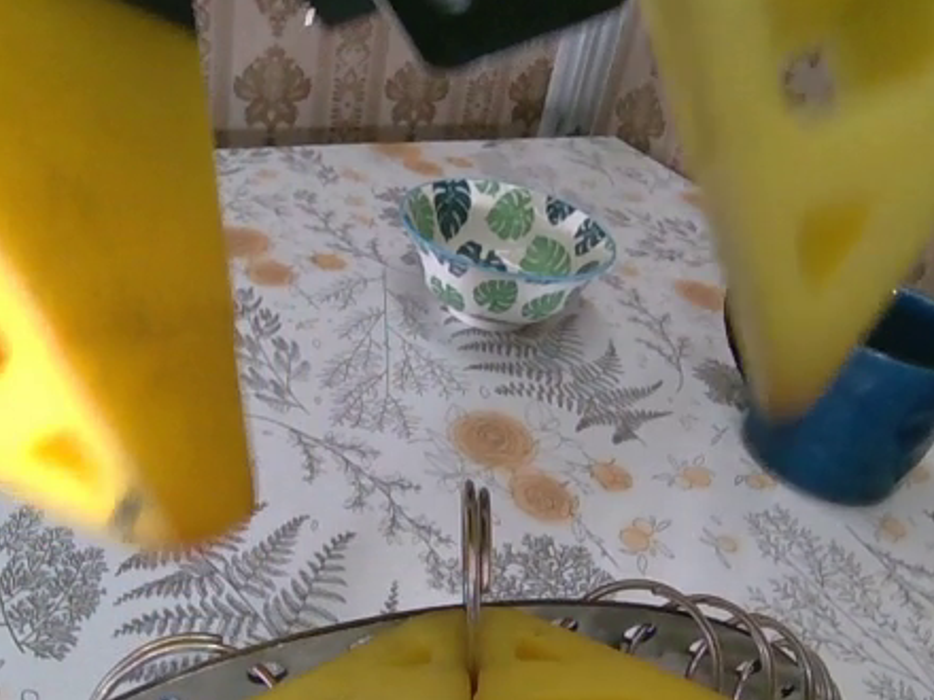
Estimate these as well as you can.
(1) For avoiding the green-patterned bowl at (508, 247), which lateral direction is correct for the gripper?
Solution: left
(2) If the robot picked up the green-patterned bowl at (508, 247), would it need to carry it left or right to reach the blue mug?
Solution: right
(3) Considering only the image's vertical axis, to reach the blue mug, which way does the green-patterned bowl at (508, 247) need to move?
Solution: down
